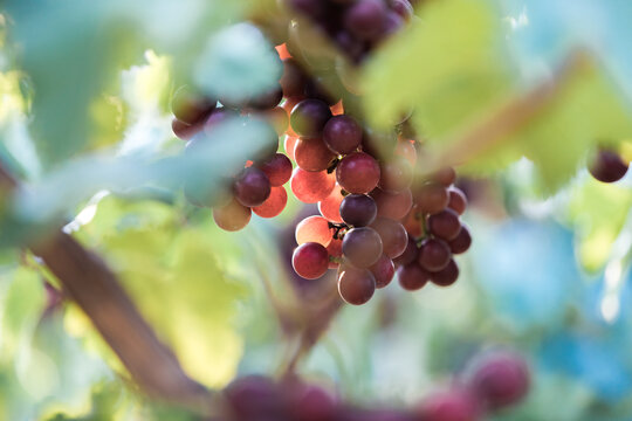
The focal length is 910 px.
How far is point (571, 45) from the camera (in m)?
0.287
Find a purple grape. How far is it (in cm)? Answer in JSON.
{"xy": [309, 117], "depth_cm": 39.9}
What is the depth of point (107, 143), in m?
0.424
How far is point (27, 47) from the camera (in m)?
0.315
